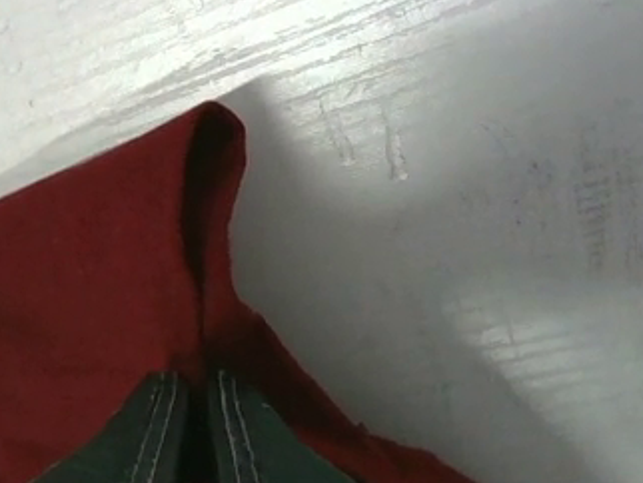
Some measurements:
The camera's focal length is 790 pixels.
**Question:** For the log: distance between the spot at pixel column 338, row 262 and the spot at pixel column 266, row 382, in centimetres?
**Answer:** about 3.1 centimeters

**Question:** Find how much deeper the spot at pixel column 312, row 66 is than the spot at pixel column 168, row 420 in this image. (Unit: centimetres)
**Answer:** about 4.7 centimeters

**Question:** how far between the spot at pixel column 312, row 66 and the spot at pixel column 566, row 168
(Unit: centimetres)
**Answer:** about 5.1 centimeters

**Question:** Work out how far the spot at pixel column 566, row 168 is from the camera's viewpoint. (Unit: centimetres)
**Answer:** about 15.4 centimeters

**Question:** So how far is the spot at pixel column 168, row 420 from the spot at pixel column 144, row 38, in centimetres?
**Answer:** about 8.8 centimeters

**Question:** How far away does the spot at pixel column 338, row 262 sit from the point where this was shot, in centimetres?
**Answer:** about 17.1 centimeters

